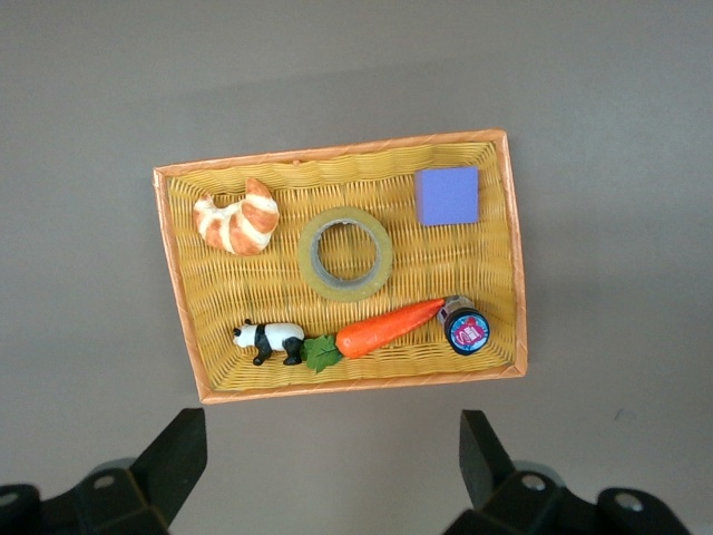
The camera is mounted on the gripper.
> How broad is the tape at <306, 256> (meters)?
Somewhere near 0.11 m.
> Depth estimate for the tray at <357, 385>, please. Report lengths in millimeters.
Roughly 507 mm.
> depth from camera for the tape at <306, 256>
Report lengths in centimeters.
That's 50 cm.
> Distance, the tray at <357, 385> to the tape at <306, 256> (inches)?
Estimated: 6 in.
